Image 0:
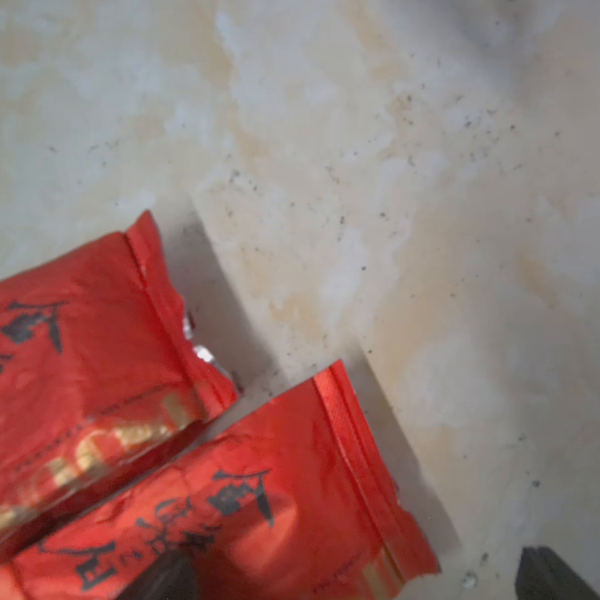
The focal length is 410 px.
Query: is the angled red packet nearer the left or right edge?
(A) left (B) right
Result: (A)
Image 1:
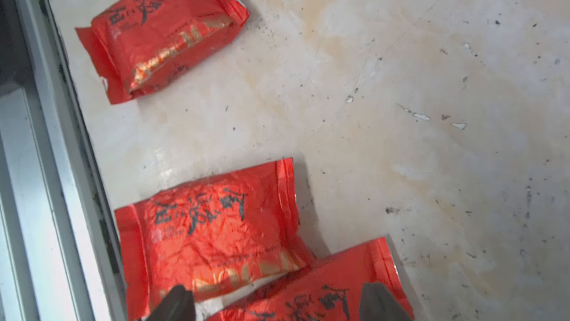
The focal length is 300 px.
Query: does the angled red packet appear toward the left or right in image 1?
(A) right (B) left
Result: (B)
